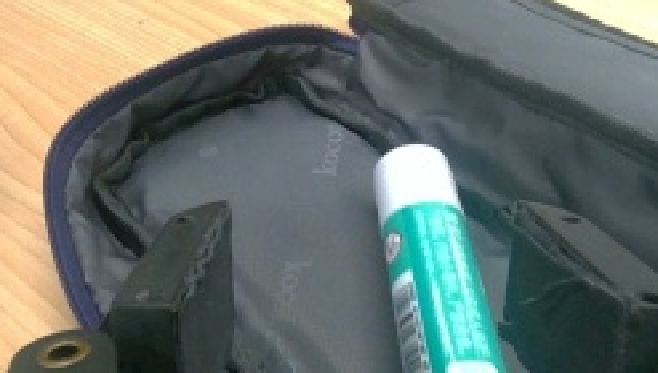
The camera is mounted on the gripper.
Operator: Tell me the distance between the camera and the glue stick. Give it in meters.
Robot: 0.144 meters.
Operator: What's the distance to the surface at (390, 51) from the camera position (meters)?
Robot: 0.229 meters.
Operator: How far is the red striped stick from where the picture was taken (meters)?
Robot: Red striped stick not visible.
